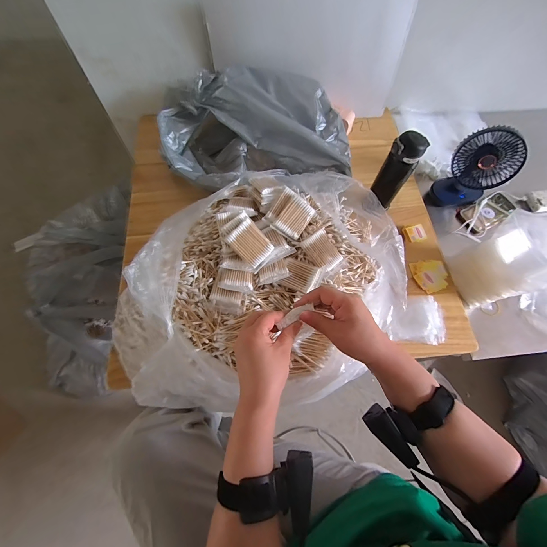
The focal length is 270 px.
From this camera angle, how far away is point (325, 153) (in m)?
0.66

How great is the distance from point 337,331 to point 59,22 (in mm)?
908

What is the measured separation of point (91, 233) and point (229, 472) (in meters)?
1.02

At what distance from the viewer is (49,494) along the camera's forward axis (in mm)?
916

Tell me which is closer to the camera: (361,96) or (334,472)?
(334,472)

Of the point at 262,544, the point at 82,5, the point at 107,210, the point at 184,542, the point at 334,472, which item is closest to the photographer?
the point at 262,544

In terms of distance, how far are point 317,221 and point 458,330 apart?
40.5 cm

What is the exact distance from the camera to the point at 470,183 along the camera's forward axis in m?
0.78

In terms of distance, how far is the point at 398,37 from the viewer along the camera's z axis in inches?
27.43

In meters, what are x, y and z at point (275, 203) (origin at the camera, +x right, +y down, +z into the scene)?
(0.003, -0.139, 0.542)

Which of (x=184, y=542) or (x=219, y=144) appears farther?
(x=219, y=144)

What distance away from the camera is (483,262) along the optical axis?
0.58 m

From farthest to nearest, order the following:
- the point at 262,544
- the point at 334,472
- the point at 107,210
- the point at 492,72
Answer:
the point at 492,72
the point at 107,210
the point at 334,472
the point at 262,544

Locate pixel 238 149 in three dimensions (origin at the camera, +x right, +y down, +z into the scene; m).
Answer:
(-0.088, -0.316, 0.696)

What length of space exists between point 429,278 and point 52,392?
123.9cm

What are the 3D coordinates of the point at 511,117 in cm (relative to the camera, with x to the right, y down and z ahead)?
(94.4, -62.0, 108.5)

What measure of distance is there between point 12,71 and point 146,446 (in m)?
2.32

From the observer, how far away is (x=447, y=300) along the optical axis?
0.64m

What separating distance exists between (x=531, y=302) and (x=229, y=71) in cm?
91.8

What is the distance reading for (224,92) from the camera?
64.1 centimetres

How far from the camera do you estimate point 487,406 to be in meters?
1.02

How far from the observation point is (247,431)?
30.1 cm

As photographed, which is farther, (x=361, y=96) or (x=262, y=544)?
(x=361, y=96)
